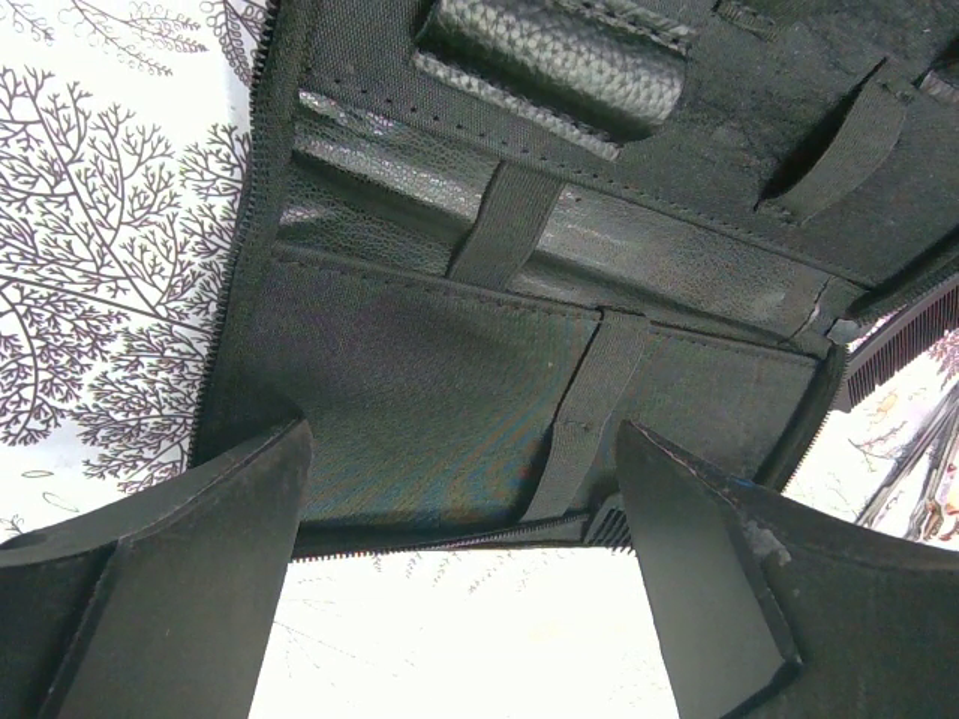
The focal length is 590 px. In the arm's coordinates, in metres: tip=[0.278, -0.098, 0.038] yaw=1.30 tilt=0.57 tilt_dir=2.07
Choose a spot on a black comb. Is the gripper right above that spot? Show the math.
Black comb: at (917, 325)
Where the gripper would land: (438, 404)
Gap right in the picture ≈ 0.218 m
Gap up in the picture ≈ -0.016 m (measured parallel to the ground, though from here the point appears above the landing spot)
Picture right, in the arm's axes = (cos(yaw), sin(yaw)) = (cos(1.30), sin(1.30)) = (0.267, 0.964)
Picture up, in the arm's axes = (-sin(yaw), cos(yaw)) = (-0.964, 0.267)
Move = gap right · picture right + gap up · picture up = 0.218 · (0.267, 0.964) + (-0.016) · (-0.964, 0.267) = (0.074, 0.206) m
Goal = tip + move = (0.278, -0.098) + (0.074, 0.206) = (0.352, 0.108) m
Distance to move = √(0.074² + 0.206²) = 0.219 m
Lined up (within 0.02 m)? 0.219 ≥ 0.02, so no
